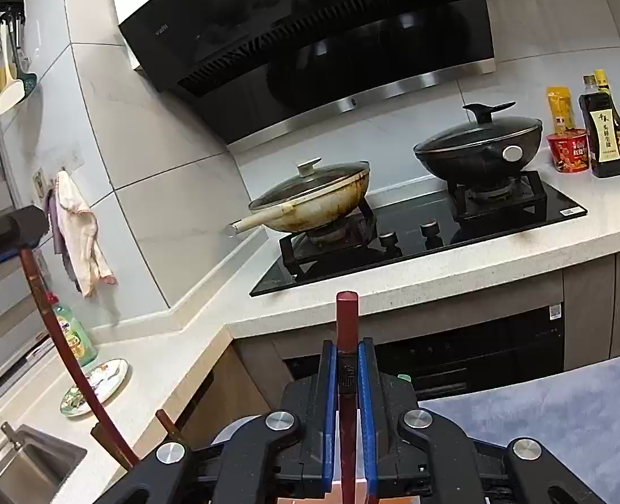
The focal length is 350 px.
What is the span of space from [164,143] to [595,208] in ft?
3.470

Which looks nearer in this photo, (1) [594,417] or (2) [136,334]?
(1) [594,417]

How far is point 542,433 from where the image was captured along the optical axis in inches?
10.79

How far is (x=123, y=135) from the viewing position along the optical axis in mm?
742

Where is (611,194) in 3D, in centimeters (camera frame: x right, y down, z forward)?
(66.3, -13.9, 56.5)

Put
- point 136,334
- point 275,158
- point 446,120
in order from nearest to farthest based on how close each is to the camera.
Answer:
point 136,334 → point 446,120 → point 275,158

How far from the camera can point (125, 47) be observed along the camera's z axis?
2.491 feet

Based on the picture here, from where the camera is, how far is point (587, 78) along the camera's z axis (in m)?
0.598

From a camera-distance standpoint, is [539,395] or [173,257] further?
[173,257]

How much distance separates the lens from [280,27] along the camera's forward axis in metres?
0.733

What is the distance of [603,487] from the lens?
17.7cm

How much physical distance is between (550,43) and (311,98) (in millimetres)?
799

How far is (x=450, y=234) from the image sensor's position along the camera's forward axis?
0.694 meters

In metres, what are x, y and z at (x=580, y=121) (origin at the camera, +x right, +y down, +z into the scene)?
(0.857, -0.439, 0.834)

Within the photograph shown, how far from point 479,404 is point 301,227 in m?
0.567

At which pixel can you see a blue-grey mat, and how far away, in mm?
(601, 451), 211 mm

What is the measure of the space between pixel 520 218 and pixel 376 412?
0.692 meters

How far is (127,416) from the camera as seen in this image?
50.8cm
